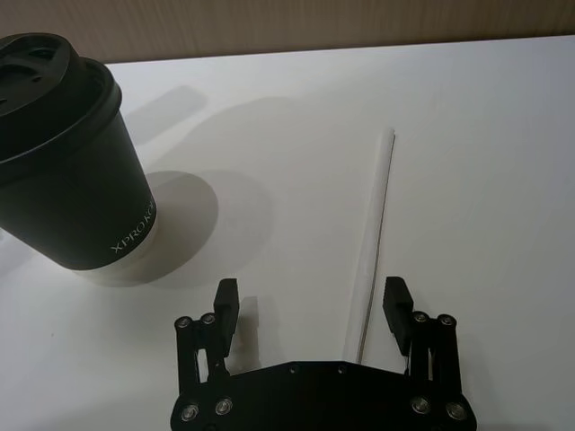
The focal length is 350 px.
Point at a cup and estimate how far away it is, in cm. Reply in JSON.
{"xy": [67, 162], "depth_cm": 13.9}
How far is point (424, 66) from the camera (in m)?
0.316
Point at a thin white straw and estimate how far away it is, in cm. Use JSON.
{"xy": [372, 238], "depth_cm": 20.5}
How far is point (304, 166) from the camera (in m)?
0.247
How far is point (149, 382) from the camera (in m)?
0.164
